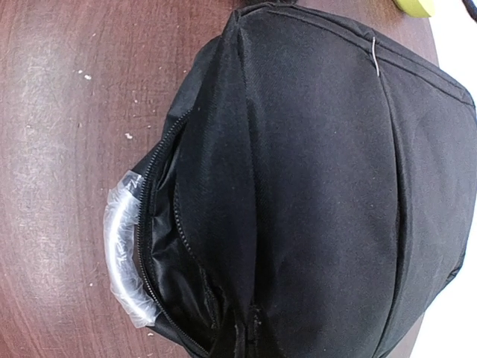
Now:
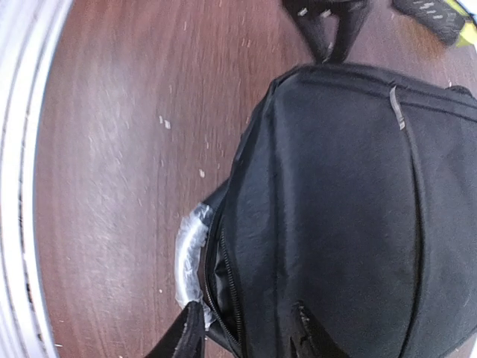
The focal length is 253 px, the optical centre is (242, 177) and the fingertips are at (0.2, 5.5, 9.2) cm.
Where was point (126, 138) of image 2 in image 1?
[37, 96]
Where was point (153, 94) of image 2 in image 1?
[72, 41]
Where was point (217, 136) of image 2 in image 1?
[147, 91]
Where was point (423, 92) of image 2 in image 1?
[394, 51]
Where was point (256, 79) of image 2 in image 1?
[198, 24]
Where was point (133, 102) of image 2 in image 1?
[48, 51]
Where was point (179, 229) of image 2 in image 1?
[106, 205]
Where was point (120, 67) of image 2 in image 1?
[36, 11]
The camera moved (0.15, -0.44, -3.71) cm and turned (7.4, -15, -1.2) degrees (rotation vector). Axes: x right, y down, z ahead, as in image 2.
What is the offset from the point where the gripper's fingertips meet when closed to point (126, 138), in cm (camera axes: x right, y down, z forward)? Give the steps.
Match in image 1: (37, 96)
Lens distortion: too large to triangulate
Depth ≈ 19.5 cm
Right of the camera ≈ -9.7 cm
Down from the camera ≈ -3.3 cm
Offset = (right, down, depth) - fingertips = (-9.7, -3.3, 19.5) - (0.2, 5.5, 9.2) = (-9.9, -8.8, 10.3) cm
Would closing now pinch that exact spot? no
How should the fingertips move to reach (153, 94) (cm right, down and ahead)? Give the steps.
Match in image 1: (72, 41)
Lens distortion: too large to triangulate
Depth ≈ 20.1 cm
Right of the camera ≈ -7.7 cm
Down from the camera ≈ -7.2 cm
Offset = (right, down, depth) - fingertips = (-7.7, -7.2, 20.1) - (0.2, 5.5, 9.2) = (-7.9, -12.7, 10.9) cm
Would closing now pinch that exact spot? no
